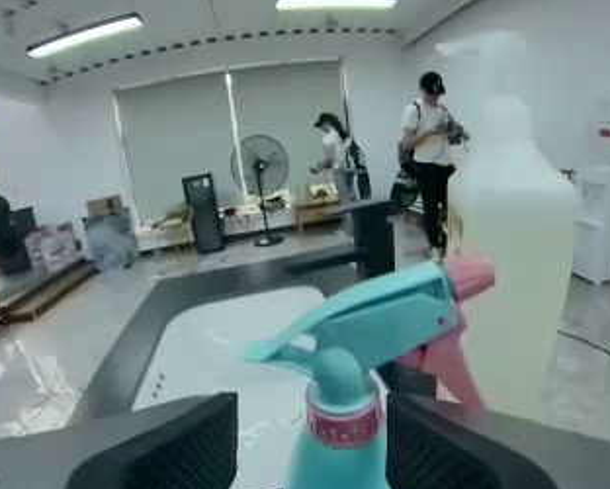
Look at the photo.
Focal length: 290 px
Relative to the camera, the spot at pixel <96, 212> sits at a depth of 3.9 m.
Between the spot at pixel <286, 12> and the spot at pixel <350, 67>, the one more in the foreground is the spot at pixel <286, 12>.
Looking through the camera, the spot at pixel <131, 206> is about 4.1 m away.
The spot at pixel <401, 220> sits 4.3 m from the camera.
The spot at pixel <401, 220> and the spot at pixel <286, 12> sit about 3.3 m from each other.
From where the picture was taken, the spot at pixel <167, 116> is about 3.9 m away.
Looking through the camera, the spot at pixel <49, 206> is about 3.8 m away.
